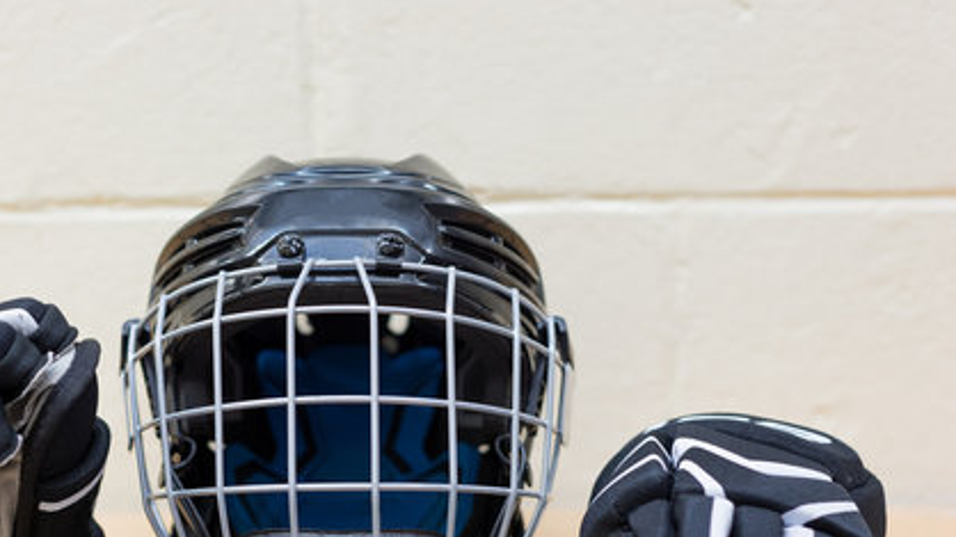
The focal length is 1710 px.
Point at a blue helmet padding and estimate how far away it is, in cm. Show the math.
Location: (348, 446)
Edge pixels: (225, 467), (472, 446)
Apparent size = sqrt((472 - 225)^2 + (467 - 446)^2) = 248 px
Actual size ≈ 12.5 cm
Distance = focal length * actual size / apparent size = 1710 * 12.5 / 248 = 86.2 cm
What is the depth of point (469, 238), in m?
0.78
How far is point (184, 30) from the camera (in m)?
1.05
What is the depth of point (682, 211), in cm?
105.9
